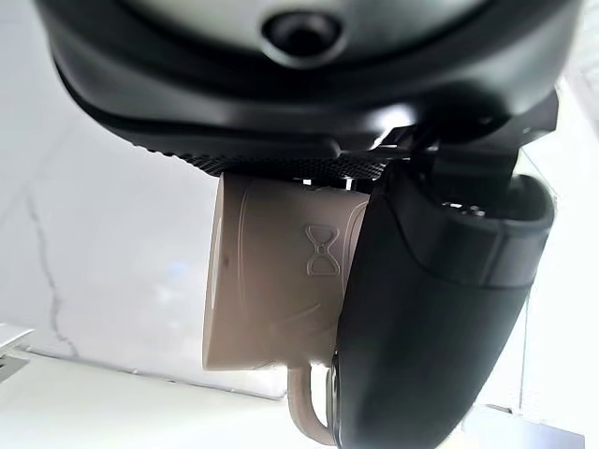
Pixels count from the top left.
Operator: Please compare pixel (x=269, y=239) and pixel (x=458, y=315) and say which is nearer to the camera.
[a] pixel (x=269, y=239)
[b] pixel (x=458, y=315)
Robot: b
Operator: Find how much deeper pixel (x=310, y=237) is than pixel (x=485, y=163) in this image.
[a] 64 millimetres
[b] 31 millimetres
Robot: b
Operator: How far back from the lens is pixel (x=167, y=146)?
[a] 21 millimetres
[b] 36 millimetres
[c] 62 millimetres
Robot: c
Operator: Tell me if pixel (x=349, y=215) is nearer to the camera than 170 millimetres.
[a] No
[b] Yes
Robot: b
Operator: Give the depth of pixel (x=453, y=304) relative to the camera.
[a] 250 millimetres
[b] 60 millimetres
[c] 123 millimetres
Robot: b
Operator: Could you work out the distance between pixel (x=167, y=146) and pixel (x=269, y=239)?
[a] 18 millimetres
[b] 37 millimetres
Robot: b
